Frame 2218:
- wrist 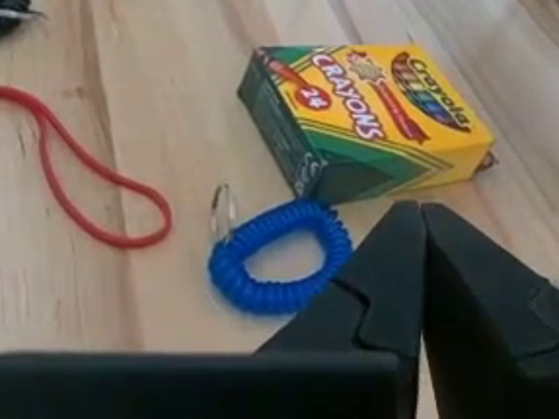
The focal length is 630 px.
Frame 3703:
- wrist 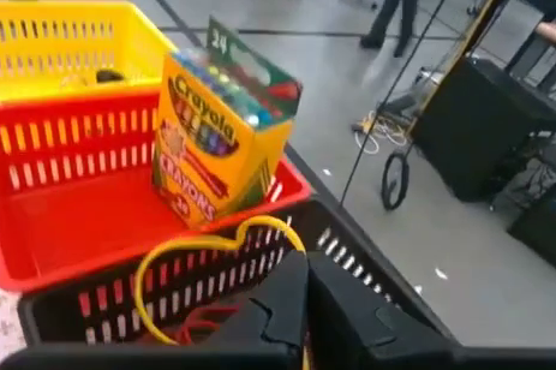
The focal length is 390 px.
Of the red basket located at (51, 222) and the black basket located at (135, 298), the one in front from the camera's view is the black basket.
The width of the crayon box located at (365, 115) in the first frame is 10.8 centimetres.
